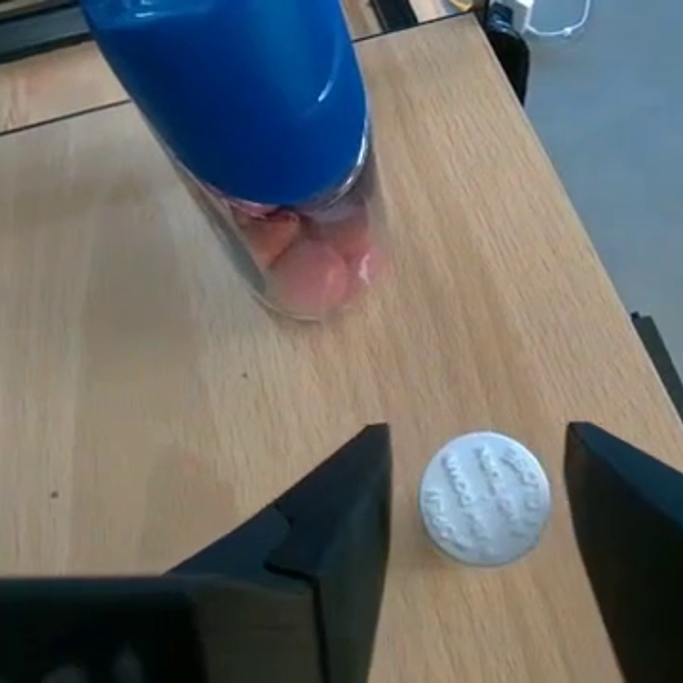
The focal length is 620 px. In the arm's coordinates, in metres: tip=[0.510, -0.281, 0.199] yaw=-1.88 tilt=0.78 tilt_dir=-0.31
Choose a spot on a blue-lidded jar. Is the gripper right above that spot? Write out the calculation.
Blue-lidded jar: pixel (257, 131)
Spot straight below the gripper: (472, 494)
Gap right in the image ≈ -0.039 m
Gap up in the image ≈ 0.043 m
Image right, in the arm's axes = (cos(yaw), sin(yaw)) = (cos(-1.88), sin(-1.88)) = (-0.304, -0.953)
Image up, in the arm's axes = (-sin(yaw), cos(yaw)) = (0.953, -0.304)
Move = gap right × image right + gap up × image up = -0.039 × (-0.304, -0.953) + 0.043 × (0.953, -0.304) = (0.053, 0.024) m
New position = tip + move = (0.510, -0.281) + (0.053, 0.024) = (0.563, -0.257) m
Distance to move = √(0.053² + 0.024²) = 0.058 m
Lined up (within 0.02 m)? 0.058 ≥ 0.02, so no
